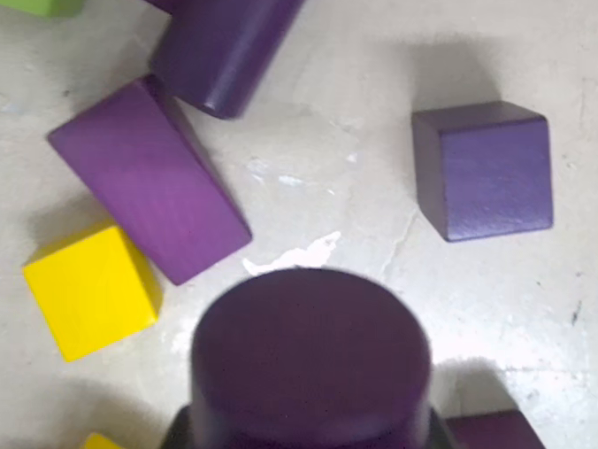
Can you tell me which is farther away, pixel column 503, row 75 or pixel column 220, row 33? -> Pixel column 503, row 75
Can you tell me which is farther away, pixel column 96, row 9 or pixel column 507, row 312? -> Pixel column 507, row 312
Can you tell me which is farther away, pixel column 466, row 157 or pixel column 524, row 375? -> Pixel column 524, row 375
